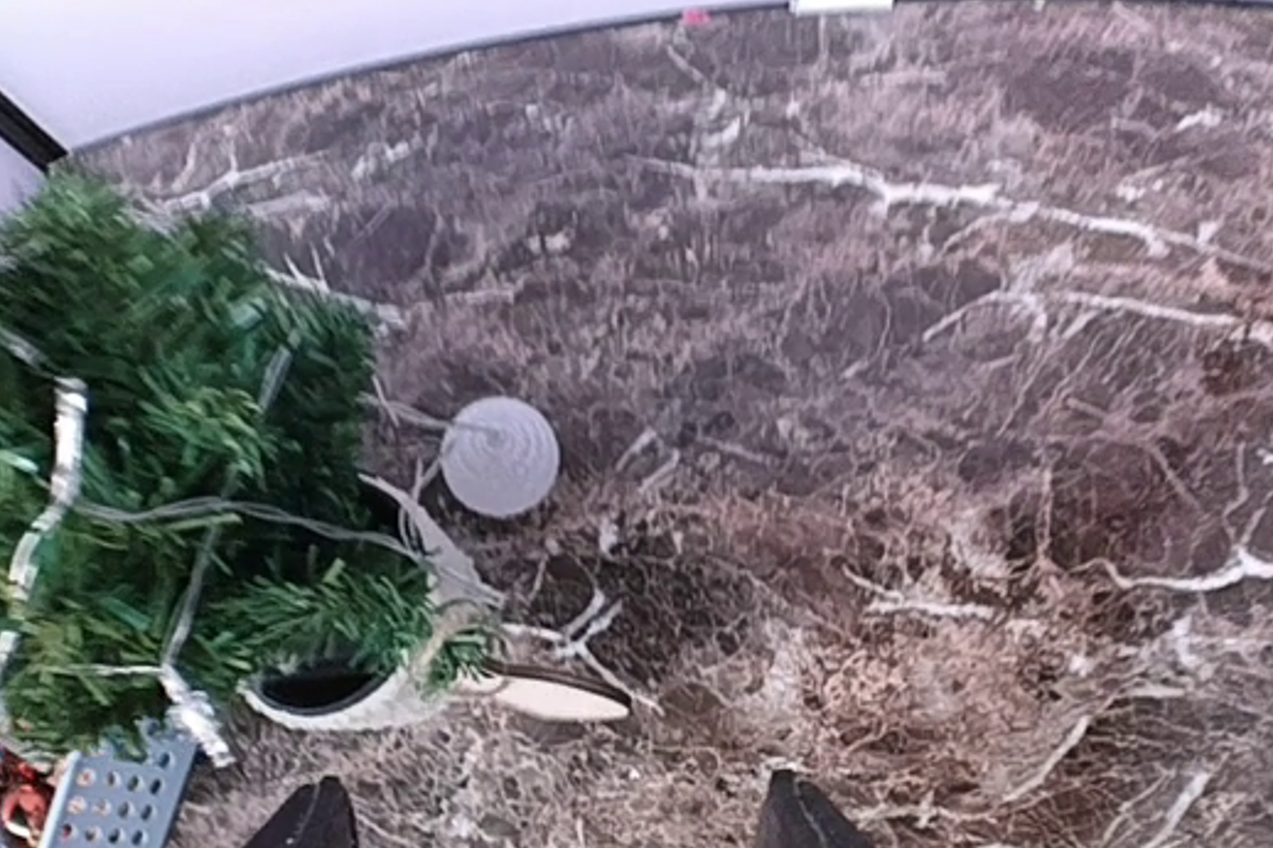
What's the minimum gripper opening that fits around the white disc at (502, 446)? ~4.9 centimetres
